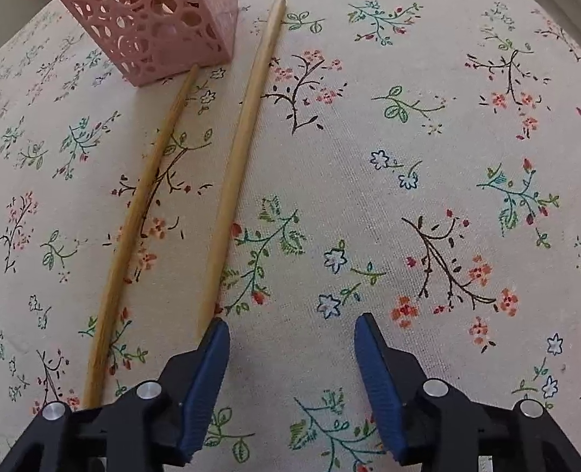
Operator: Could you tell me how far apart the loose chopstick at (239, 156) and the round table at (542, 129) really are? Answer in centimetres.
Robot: Roughly 15.6 cm.
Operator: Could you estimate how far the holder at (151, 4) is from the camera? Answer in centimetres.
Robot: Depth: 12.5 cm.
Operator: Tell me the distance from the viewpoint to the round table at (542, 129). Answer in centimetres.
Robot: That's 13.0 cm.
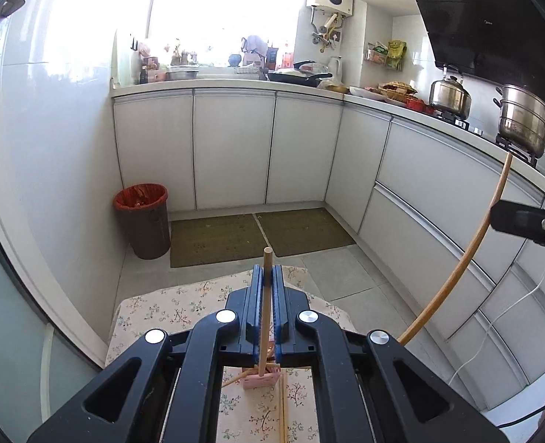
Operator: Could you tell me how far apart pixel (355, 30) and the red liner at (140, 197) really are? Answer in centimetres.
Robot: Roughly 180.9 cm.
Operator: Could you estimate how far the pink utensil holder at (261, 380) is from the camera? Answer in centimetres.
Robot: Depth: 34.0 cm.
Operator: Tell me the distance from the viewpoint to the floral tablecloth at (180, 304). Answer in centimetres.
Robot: That's 52.2 cm.
